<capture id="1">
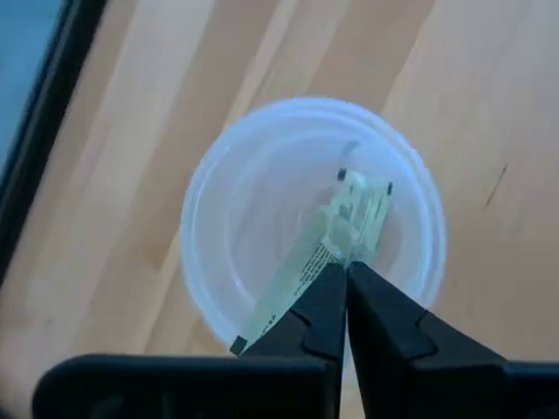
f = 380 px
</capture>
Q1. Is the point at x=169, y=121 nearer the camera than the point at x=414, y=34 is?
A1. No

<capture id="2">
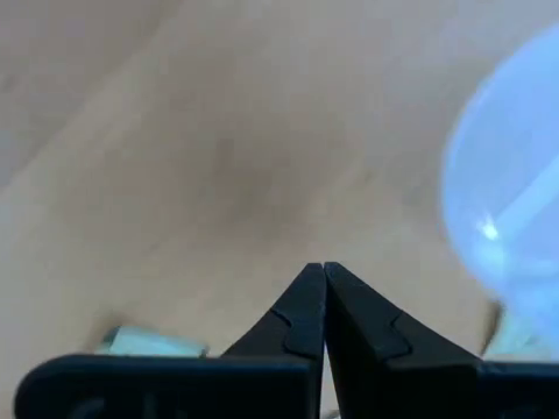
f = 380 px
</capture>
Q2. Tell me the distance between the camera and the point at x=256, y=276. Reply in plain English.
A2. Close to 12.1 centimetres.

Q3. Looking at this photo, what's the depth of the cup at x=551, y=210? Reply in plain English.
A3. Looks like 13.6 centimetres.

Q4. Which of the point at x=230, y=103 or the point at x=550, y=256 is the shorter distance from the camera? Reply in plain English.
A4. The point at x=230, y=103 is nearer.

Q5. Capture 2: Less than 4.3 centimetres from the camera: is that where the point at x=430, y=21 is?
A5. No

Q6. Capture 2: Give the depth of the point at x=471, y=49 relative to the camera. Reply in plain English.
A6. 10.8 centimetres from the camera.

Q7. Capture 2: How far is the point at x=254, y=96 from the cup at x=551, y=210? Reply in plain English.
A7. 11.5 centimetres or so.

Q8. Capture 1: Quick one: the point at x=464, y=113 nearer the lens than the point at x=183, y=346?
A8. Yes

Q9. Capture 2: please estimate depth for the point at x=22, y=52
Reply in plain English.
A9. Roughly 8.5 centimetres.

